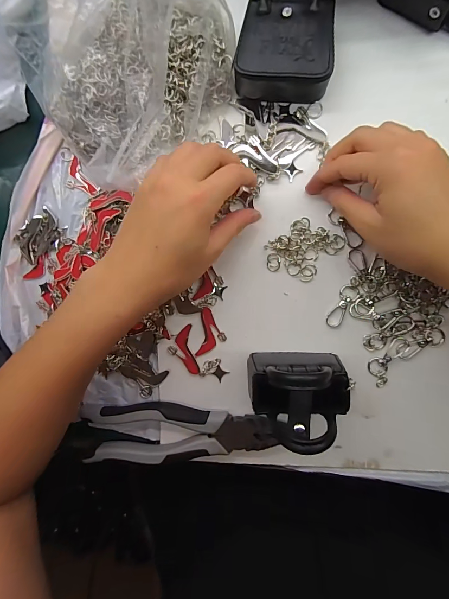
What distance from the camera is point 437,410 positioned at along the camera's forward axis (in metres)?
0.27

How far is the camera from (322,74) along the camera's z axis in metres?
0.24

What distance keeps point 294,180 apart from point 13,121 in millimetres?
282

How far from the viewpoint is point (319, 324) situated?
279mm

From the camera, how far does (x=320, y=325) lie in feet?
0.92

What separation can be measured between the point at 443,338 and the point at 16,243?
403 mm

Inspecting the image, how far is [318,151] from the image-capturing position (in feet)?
0.90

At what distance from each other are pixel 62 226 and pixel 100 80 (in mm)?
133

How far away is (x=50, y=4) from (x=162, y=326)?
0.32m

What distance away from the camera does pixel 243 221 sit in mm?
253

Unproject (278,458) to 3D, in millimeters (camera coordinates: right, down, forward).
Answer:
(51, 147, 291)

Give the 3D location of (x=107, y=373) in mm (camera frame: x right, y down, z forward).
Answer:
(-115, 73, 308)

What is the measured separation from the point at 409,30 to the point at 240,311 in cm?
27.5

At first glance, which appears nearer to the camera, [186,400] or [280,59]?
[280,59]

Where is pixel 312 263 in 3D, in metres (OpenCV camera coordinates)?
(0.078, -0.031, 0.277)

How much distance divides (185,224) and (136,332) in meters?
0.13

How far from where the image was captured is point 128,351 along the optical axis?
299mm

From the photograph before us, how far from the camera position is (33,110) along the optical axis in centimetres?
30.7

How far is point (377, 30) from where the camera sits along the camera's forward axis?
0.27 m

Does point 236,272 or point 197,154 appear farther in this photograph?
point 236,272

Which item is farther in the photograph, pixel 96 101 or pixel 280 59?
pixel 96 101
